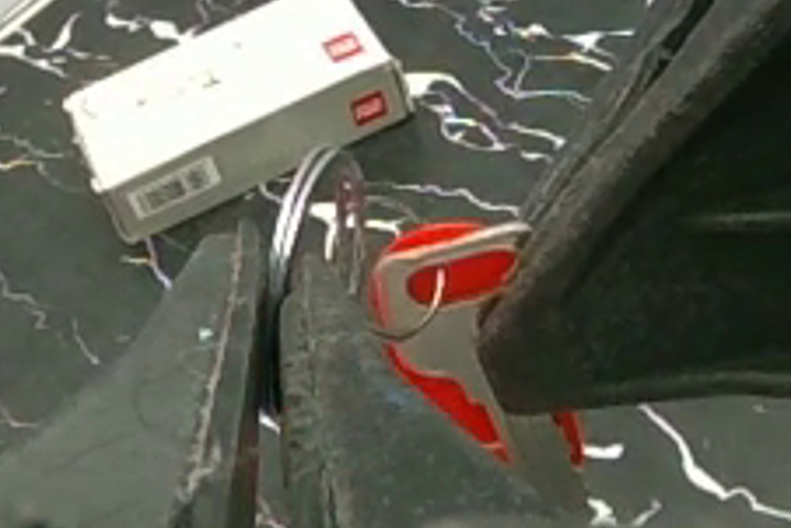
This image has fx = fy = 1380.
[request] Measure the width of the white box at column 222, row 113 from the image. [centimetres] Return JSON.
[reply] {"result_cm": 5.8}
